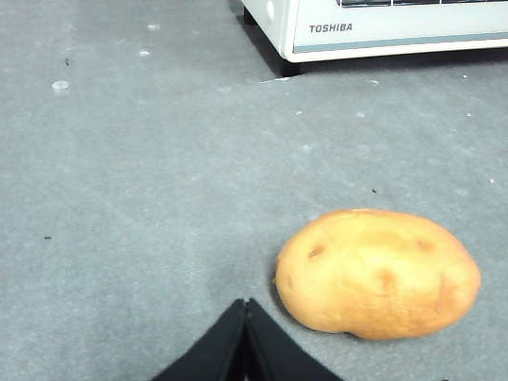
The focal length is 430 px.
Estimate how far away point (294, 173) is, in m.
0.316
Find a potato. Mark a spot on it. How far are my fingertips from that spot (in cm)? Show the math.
Where the fingertips would meet: pixel (247, 329), depth ~ 12.3 cm
Potato: pixel (377, 273), depth ~ 18.8 cm
Ahead = object depth - fingertip depth = 18.8 - 12.3 = 6.5 cm
Right of the fingertips ~ 5.7 cm
Down from the fingertips ~ -0.9 cm
Straight-line distance = sqrt(ahead**2 + right**2 + down**2) = sqrt(6.5**2 + 5.7**2 + (-0.9)**2) = 8.7 cm
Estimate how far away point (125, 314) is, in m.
0.227
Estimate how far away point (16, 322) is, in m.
0.221
